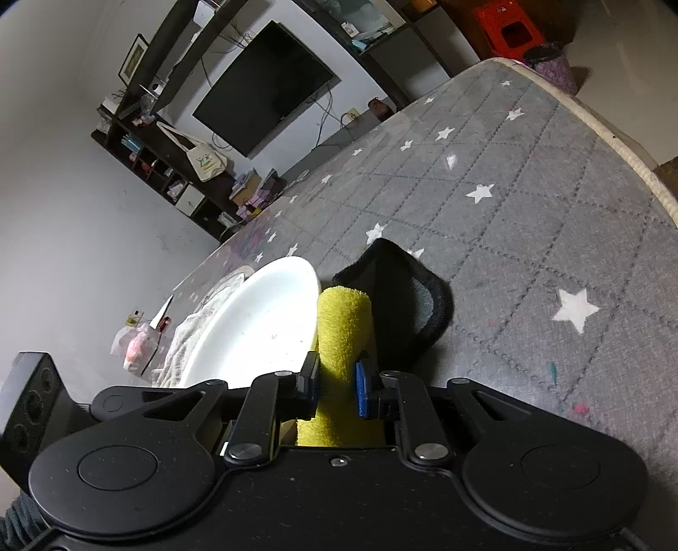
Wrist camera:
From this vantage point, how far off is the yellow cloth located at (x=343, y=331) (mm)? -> Around 120 mm
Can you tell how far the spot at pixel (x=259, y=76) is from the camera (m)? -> Around 1.976 m
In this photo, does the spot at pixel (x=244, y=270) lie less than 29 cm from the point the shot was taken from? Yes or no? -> No
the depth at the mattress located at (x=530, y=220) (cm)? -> Around 17.2 cm
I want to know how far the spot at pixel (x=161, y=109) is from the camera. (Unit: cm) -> Around 218.5 cm
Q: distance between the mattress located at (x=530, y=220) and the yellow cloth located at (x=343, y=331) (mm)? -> Around 143 mm
